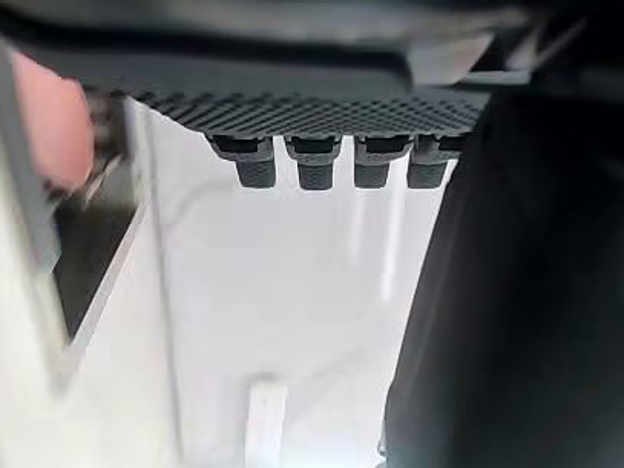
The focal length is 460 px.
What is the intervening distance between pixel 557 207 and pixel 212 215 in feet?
2.41

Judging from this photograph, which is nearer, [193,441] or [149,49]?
[149,49]

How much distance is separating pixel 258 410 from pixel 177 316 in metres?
0.27

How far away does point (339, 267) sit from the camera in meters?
0.83

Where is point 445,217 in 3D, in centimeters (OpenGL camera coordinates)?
(1.8, 0.2, -6.0)

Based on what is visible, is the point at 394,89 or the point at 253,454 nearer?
the point at 394,89

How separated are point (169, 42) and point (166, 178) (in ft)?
2.30

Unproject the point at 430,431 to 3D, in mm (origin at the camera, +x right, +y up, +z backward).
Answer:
(16, -26, -59)

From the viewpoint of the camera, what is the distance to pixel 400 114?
0.226ft

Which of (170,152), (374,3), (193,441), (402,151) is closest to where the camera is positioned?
(374,3)

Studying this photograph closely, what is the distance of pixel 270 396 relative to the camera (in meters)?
0.90

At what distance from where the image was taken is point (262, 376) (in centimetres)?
88.0

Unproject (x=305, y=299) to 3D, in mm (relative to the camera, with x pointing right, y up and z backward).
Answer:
(-9, -122, -843)

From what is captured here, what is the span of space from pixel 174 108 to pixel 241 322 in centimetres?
78.1

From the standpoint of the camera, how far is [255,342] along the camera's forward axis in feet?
2.79

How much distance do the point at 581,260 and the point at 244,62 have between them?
42 millimetres

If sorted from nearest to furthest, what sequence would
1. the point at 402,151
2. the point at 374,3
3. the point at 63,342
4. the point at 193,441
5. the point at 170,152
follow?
the point at 374,3, the point at 402,151, the point at 63,342, the point at 170,152, the point at 193,441

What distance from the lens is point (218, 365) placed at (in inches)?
33.48

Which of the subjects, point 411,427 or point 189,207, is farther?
point 189,207

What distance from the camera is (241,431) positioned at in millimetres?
912

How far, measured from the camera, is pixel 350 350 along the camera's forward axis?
2.957 feet

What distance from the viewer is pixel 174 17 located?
50 millimetres

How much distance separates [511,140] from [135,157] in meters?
0.71
